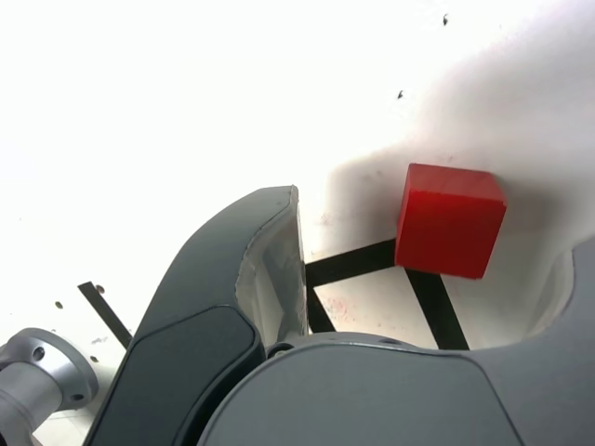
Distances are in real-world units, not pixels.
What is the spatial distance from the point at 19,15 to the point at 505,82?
0.279 m

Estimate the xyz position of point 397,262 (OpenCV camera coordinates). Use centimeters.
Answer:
(4.9, 1.9, 17.4)

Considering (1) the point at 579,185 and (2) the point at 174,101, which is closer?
(1) the point at 579,185

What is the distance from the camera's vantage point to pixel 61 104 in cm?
24.0

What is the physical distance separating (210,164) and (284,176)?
0.160 feet

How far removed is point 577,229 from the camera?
18.2 cm

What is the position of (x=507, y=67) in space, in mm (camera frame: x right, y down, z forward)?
(96, -70, 161)

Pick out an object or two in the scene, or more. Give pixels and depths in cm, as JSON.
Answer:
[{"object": "cube", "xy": [451, 220], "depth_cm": 15.8}]

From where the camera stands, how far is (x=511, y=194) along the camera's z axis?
18.4cm

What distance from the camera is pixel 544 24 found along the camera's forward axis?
0.152 m

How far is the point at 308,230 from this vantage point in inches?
8.93

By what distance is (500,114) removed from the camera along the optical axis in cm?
17.0

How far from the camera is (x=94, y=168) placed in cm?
25.5

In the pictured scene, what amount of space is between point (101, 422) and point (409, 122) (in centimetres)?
17.5

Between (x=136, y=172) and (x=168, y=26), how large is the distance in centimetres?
9.6

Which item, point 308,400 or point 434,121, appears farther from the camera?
point 434,121

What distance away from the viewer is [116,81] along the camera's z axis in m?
0.221

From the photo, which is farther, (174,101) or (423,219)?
(174,101)
